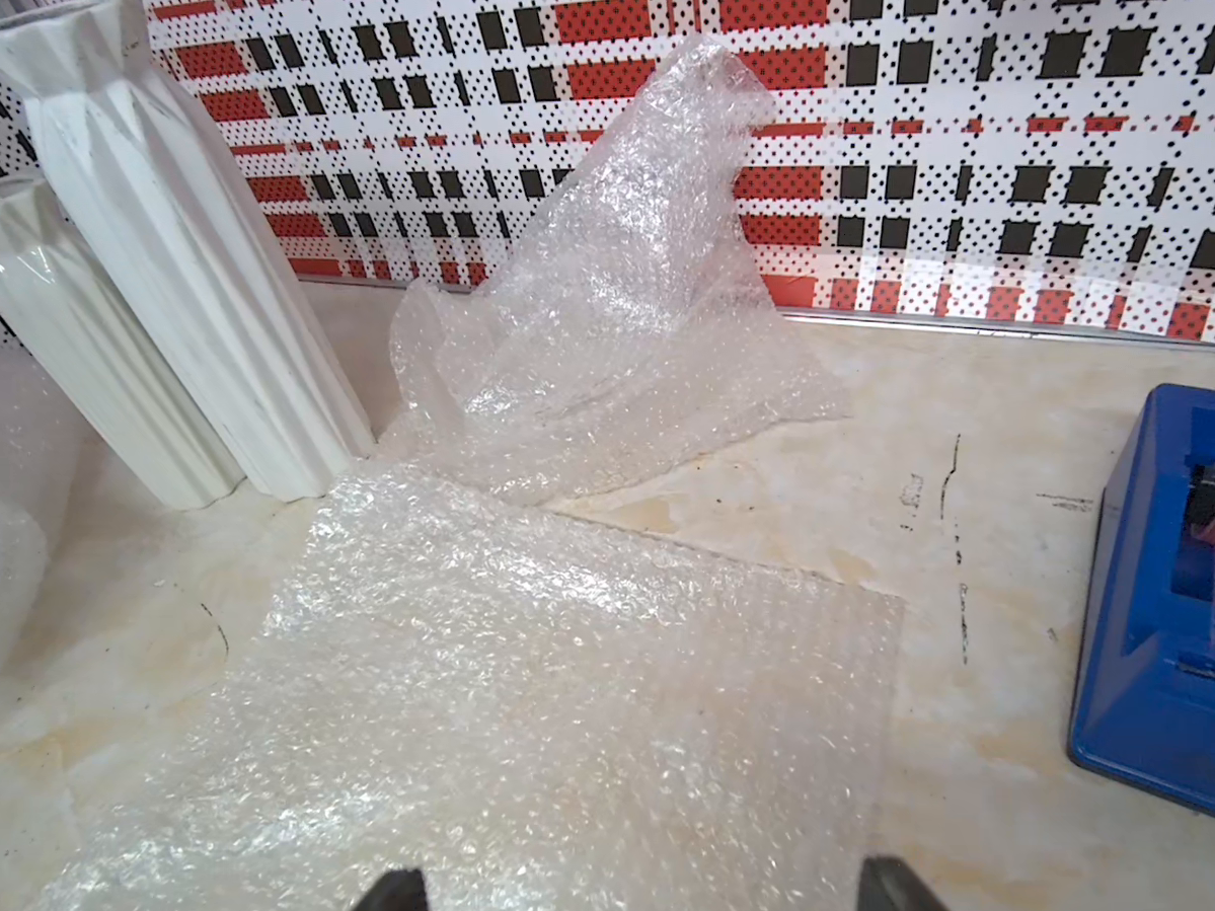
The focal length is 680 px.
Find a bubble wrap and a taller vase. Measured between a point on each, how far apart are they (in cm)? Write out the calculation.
Bubble wrap: at (562, 711), depth ≈ 31.4 cm
Taller vase: at (131, 146), depth ≈ 30.2 cm
Gap in the image plane ≈ 30.4 cm
Depth gap = 31.4 - 30.2 = 1.2 cm
Total distance = √(gap in the image plane² + depth gap²) = √(30.4² + 1.2²) = 30.4 cm
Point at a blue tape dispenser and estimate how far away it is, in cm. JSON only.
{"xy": [1198, 694], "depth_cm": 22.0}
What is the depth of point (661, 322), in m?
0.480
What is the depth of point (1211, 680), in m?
0.216
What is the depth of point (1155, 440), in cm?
28.5
